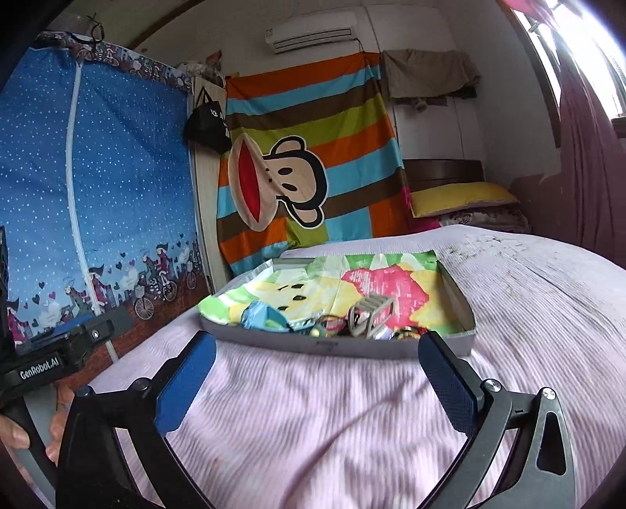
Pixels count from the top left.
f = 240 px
Q: Give me the depth of the hanging cloth near (313, 137).
A: Around 156.9 centimeters
Q: Camera-wise, point (256, 430) or the tray near (391, 346), which is closer?
A: Point (256, 430)
